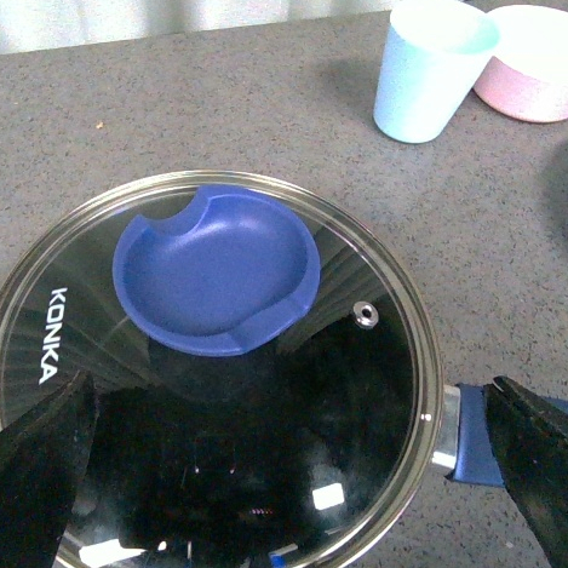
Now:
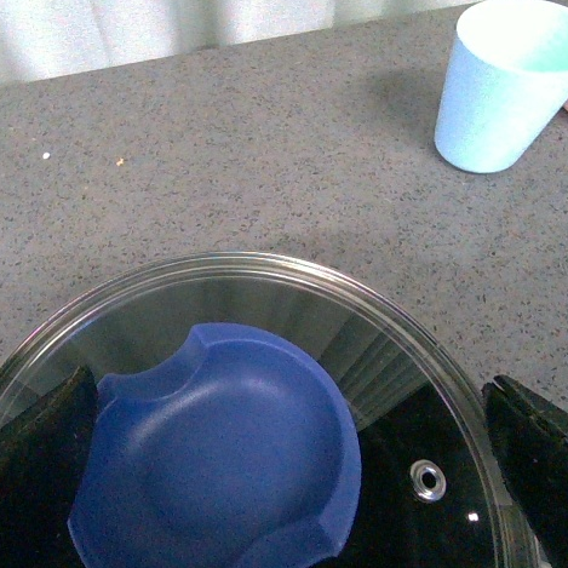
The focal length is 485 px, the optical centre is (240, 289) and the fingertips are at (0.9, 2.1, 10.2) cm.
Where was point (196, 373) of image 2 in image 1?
[202, 217]
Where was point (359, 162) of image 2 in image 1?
[311, 132]
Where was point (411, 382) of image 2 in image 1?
[352, 266]
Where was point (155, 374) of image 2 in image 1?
[173, 220]
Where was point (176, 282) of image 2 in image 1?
[170, 195]
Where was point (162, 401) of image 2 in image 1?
[179, 235]
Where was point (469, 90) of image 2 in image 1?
[400, 70]
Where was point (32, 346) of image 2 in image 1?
[54, 235]
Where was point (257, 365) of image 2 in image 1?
[246, 211]
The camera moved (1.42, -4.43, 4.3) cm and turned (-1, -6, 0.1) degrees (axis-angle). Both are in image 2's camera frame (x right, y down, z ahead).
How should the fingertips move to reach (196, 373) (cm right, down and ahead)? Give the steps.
Match in image 1: (202, 217)
Lens distortion: small
Without the rotation = (202, 217) rotated by (1, 6, -0.1) degrees = (253, 209)
Disparity in y = 209 - 373 = -164 px
Pixels from centre = 209 - 289 = -80 px
Depth = (focal length * move down - pixels from centre * move ahead) / disparity = (485 * (-4.43) - (-80) * 4.3) / (-164) = (-2148.55 - (-344)) / (-164) = -1804.55 / (-164) = 11.0 cm
Right of the camera = (x - centre x) * depth / focal length = (196 - 240) * 11.0 / 485 = -1.0 cm
Down from the camera = (y - centre y) * depth / focal length = (373 - 289) * 11.0 / 485 = 1.9 cm
From the fingertips = (right, down, depth) - fingertips = (-1.0, 1.9, 11.0) - (0.9, 2.1, 10.2) = (-1.9, -0.2, 0.8) cm
Between the fingers? maybe
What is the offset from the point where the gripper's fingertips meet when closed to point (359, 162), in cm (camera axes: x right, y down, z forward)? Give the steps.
Match in image 1: (311, 132)
Lens distortion: small
Without the rotation = (311, 132) rotated by (1, 6, -0.1) degrees = (364, 119)
Disparity in y = 119 - 162 = -43 px
Pixels from centre = 119 - 289 = -170 px
Depth = (focal length * move down - pixels from centre * move ahead) / disparity = (485 * (-4.43) - (-170) * 4.3) / (-43) = (-2148.55 - (-731)) / (-43) = -1417.55 / (-43) = 33.0 cm
Right of the camera = (x - centre x) * depth / focal length = (359 - 240) * 33.0 / 485 = 8.1 cm
Down from the camera = (y - centre y) * depth / focal length = (162 - 289) * 33.0 / 485 = -8.6 cm
From the fingertips = (right, down, depth) - fingertips = (8.1, -8.6, 33.0) - (0.9, 2.1, 10.2) = (7.2, -10.7, 22.8) cm
Between the fingers? no
